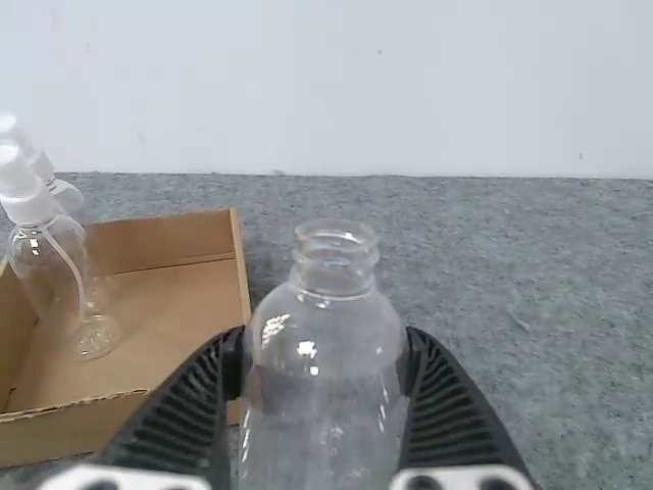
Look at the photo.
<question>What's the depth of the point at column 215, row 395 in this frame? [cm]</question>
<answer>approx. 10.0 centimeters</answer>
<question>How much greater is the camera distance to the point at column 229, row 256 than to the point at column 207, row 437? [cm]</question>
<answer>approx. 29.7 centimeters</answer>
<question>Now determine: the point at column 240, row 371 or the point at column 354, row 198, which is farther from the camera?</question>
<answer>the point at column 354, row 198</answer>
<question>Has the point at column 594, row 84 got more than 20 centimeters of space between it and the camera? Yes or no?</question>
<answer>yes</answer>
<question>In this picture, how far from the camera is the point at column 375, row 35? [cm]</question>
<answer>approx. 42.9 centimeters</answer>
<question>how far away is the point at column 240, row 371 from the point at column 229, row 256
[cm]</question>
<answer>approx. 27.5 centimeters</answer>
